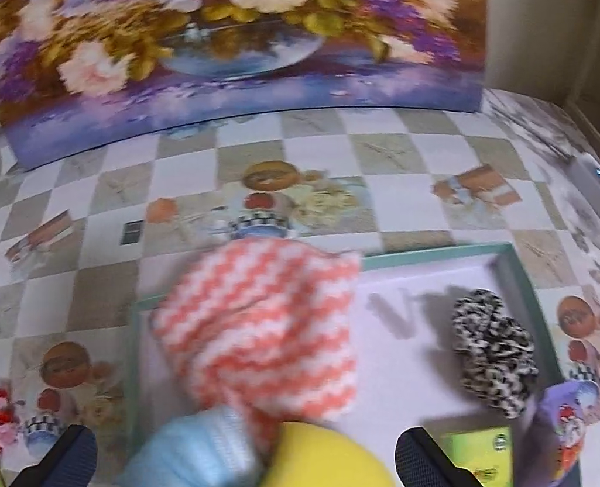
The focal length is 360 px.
the black-and-white scrunchie at (x=494, y=354) to the teal-rimmed tray at (x=523, y=285) straight line: 69 mm
the flower painting at (x=225, y=16) to the orange-and-white cloth at (x=266, y=332) straight line: 310 mm
point (x=392, y=442) to the light blue cloth at (x=195, y=465) straight line: 124 mm
point (x=335, y=50) to point (x=422, y=232) straight line: 211 mm
